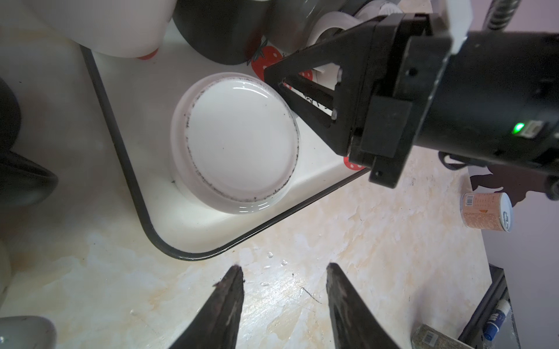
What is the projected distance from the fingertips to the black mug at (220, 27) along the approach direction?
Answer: about 13.1 cm
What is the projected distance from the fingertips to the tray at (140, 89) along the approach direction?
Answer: about 11.1 cm
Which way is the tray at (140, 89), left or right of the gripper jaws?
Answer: left
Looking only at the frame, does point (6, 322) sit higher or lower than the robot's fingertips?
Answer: lower
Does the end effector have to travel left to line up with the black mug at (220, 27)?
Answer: yes
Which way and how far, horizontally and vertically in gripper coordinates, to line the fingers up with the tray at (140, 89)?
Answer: 11.5 cm to the left, 6.9 cm up
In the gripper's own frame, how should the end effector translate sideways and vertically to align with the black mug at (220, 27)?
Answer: 4.9 cm to the left, 11.2 cm up
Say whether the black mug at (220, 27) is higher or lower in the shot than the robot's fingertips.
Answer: higher
